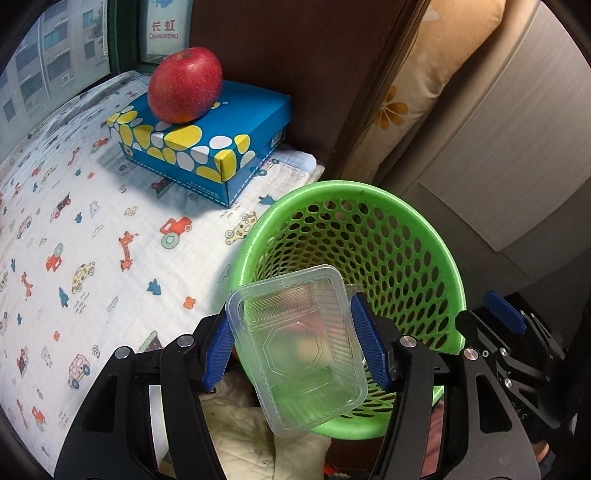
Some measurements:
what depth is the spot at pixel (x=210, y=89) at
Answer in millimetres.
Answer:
The spot at pixel (x=210, y=89) sits about 186 millimetres away.
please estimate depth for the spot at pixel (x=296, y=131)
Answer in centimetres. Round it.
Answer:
Roughly 31 centimetres.
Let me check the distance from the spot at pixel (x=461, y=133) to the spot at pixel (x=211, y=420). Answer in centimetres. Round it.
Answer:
About 72 centimetres.
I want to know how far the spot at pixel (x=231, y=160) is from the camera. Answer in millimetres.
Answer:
It's roughly 202 millimetres from the lens.
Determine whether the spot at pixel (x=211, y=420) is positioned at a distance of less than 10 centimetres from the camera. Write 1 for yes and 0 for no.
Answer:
0
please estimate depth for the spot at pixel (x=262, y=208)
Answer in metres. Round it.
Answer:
Approximately 0.27 metres.
